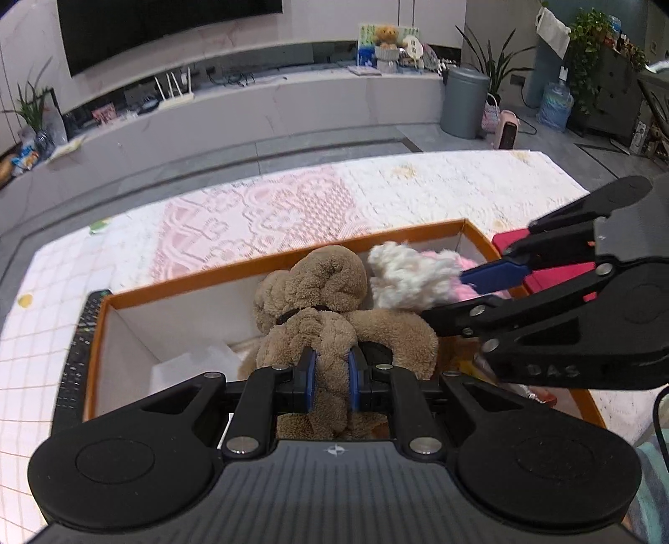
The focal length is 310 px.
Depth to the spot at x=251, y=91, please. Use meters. Around 1.29 meters.
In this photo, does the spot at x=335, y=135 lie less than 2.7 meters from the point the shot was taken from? Yes.
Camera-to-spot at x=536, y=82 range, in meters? Around 1.81 meters.
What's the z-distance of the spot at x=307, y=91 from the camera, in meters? Around 1.37 meters.
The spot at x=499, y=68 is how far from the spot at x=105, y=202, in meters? Around 2.43 meters.
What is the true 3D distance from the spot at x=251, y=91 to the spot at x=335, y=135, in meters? Around 0.50 meters.
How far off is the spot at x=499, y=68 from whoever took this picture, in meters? Around 1.49 meters.
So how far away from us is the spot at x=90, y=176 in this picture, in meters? Around 1.26 meters.
